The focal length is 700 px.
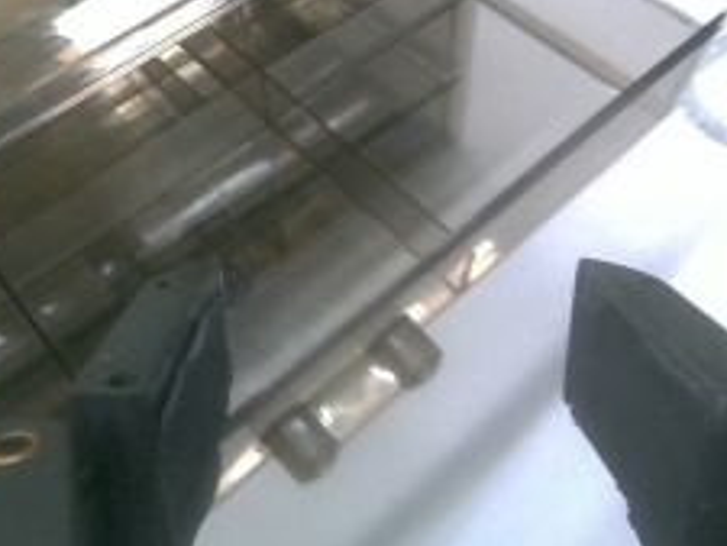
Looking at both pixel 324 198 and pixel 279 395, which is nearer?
pixel 279 395

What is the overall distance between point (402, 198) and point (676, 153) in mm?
102

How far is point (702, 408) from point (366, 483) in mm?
139

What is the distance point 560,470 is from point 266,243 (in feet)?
0.357

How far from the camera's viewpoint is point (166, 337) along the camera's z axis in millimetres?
78

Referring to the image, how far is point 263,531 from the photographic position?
0.629 feet

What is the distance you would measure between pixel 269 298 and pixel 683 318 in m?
0.160

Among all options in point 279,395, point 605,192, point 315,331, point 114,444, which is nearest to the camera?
point 114,444

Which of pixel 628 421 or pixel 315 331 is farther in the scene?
pixel 315 331

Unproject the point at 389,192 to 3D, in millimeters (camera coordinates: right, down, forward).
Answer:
(9, -29, 251)

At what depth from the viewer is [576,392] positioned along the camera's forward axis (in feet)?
0.313

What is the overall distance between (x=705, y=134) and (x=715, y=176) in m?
0.020

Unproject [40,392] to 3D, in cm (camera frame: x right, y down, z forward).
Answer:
(-8.7, 3.2, 18.3)

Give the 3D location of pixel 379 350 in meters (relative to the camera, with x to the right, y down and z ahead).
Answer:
(0.003, 0.014, 0.125)

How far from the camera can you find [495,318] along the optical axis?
0.225 meters

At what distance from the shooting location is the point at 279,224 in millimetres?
217

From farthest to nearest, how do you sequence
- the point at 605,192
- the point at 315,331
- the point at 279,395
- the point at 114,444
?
the point at 605,192 → the point at 315,331 → the point at 279,395 → the point at 114,444

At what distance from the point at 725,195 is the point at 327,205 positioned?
0.139 m

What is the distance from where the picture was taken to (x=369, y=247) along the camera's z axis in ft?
0.785

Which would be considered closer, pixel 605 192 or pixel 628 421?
pixel 628 421

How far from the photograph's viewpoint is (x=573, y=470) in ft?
0.656

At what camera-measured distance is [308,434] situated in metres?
0.119

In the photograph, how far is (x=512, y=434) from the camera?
20.5 centimetres
